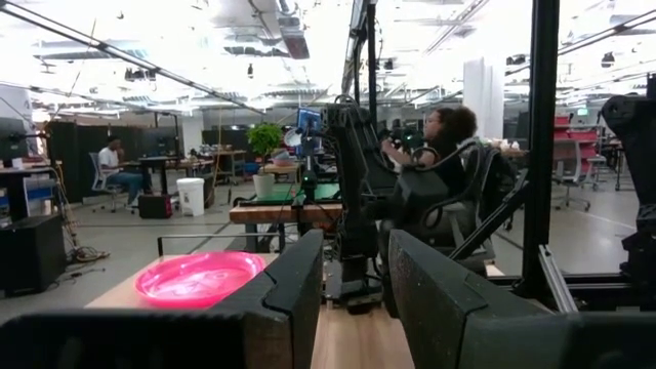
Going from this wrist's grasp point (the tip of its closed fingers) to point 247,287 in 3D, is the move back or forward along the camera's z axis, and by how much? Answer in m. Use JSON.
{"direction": "back", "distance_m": 0.044}

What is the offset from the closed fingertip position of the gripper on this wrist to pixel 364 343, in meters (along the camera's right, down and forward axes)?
(0.046, 0.239, 0.434)

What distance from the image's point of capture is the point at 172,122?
18.146ft

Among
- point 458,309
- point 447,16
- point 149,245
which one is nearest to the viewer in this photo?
point 458,309

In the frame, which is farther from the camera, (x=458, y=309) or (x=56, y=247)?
(x=56, y=247)

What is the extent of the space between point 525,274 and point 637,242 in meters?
0.24

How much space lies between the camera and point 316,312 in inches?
3.51

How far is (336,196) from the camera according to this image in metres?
1.82

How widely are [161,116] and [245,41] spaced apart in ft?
6.24

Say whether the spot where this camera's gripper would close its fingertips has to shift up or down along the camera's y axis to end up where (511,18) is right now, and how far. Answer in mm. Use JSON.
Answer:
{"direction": "up", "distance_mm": 2259}

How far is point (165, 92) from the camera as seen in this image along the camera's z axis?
5423 mm

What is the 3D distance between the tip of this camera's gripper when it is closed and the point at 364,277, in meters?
0.60

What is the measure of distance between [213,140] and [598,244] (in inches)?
209.08

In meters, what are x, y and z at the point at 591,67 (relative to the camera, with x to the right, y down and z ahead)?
(3.964, -1.814, 4.964)

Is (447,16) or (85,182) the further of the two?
(85,182)

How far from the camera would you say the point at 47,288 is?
108.25 inches

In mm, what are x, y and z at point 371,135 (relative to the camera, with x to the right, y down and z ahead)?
(76, -95, 616)

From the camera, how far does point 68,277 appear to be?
295.5cm

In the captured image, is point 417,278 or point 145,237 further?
point 145,237

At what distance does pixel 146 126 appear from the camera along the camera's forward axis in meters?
5.45

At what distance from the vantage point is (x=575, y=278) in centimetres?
70.8

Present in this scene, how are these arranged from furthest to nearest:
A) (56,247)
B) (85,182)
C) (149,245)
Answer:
(85,182) → (149,245) → (56,247)

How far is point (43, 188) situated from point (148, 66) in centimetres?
238.9

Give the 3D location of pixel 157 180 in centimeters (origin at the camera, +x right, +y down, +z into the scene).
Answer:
(-285.6, -9.8, 544.8)

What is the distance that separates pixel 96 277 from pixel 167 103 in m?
3.41

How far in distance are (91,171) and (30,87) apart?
1.42 m

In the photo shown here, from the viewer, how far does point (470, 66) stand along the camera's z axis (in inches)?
189.43
